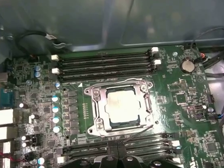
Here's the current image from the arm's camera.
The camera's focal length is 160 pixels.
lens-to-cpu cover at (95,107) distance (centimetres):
22.2
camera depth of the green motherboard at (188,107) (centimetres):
24.2
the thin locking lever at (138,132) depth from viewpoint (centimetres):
22.3
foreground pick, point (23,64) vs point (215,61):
point (23,64)
